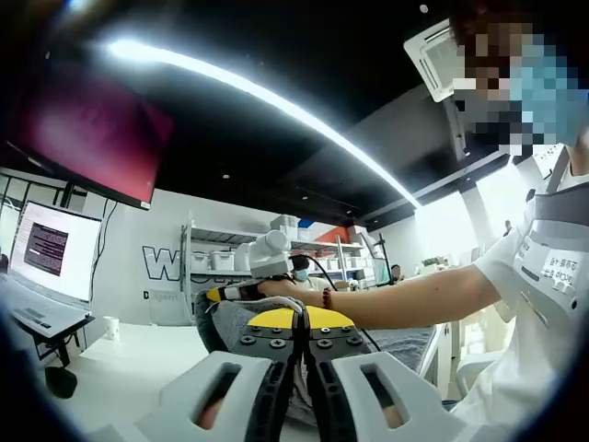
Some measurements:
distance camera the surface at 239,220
Close to 3432 millimeters.

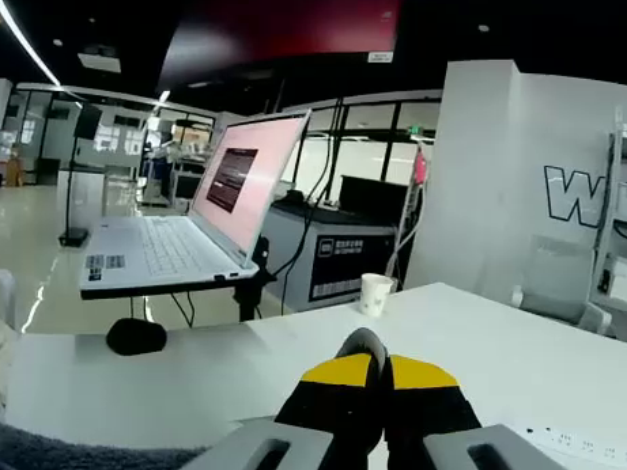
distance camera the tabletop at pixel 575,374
Close to 343 millimeters.

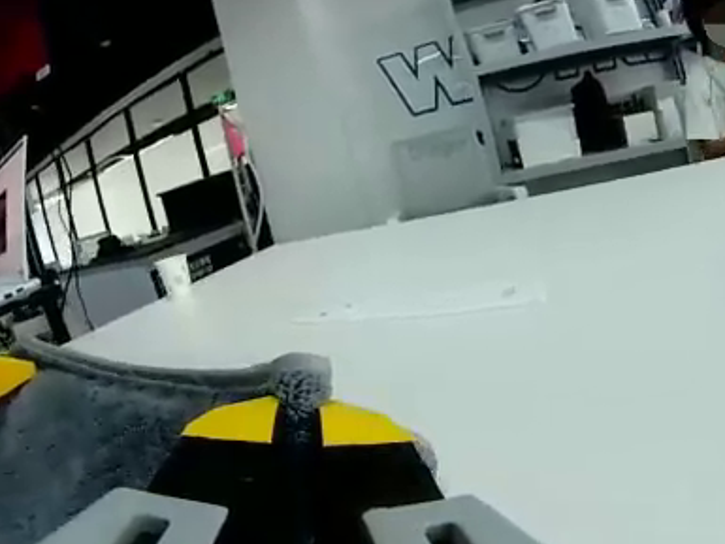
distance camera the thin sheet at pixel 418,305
Close to 464 millimeters.

